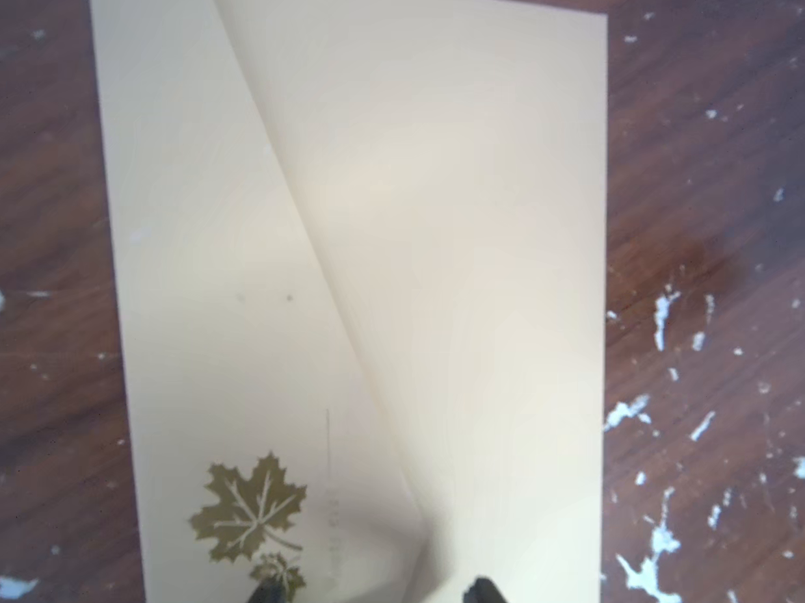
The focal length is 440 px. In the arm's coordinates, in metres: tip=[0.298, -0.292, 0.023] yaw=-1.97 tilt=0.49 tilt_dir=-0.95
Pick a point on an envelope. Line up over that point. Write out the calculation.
Envelope: pixel (454, 219)
Spot straight below the gripper: (366, 562)
Error right in the image ≈ 0.021 m
Error up in the image ≈ 0.072 m
Image right, in the arm's axes = (cos(yaw), sin(yaw)) = (cos(-1.97), sin(-1.97)) = (-0.389, -0.921)
Image up, in the arm's axes = (-sin(yaw), cos(yaw)) = (0.921, -0.389)
Move = error right × image right + error up × image up = 0.021 × (-0.389, -0.921) + 0.072 × (0.921, -0.389) = (0.058, -0.047) m
Target = tip + move = (0.298, -0.292) + (0.058, -0.047) = (0.356, -0.339) m
Length of the move = √(0.058² + (-0.047)²) = 0.075 m
Lined up already (within 0.02 m)? 0.075 ≥ 0.02, so no
